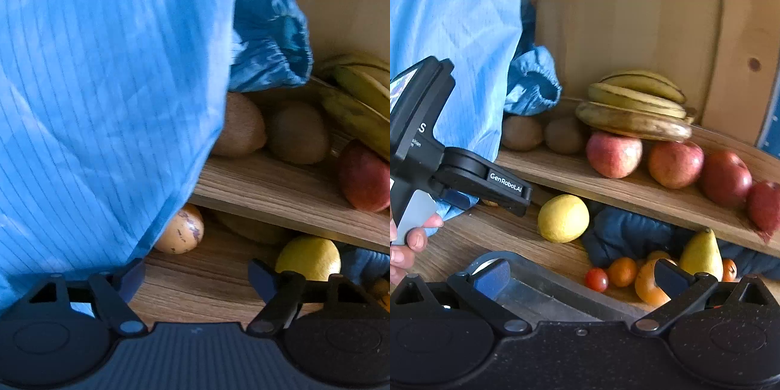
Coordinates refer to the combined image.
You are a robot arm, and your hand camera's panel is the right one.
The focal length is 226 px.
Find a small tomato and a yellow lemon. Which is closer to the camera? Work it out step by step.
Small tomato: at (596, 279), depth ≈ 20.8 cm
Yellow lemon: at (563, 218), depth ≈ 24.5 cm
Comparison: 20.8 < 24.5
Closer to the camera: small tomato
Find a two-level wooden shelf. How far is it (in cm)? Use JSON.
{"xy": [639, 195], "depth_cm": 24.0}
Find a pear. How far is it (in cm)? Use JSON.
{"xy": [701, 255], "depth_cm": 19.2}
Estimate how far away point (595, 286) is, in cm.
20.7
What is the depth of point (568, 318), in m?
0.190
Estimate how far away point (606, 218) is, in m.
0.247
